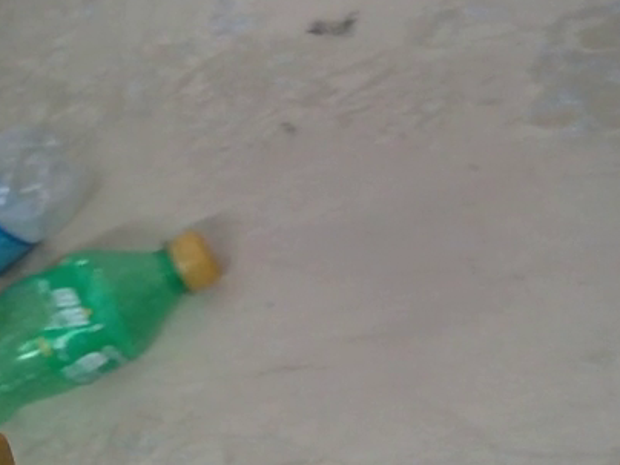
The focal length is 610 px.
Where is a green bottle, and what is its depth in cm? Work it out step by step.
Pixel: (71, 323)
Edge pixels: (31, 277), (86, 383)
Size in pixels = √((86 − 31)² + (383 − 277)²) = 119 px
Physical size ≈ 5.8 cm
Distance from the camera = focal length × physical size ÷ size in pixels = 610 × 5.8 ÷ 119 = 29.7 cm
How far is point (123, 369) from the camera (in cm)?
32.5
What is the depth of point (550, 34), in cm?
32.6
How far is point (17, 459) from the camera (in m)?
0.323
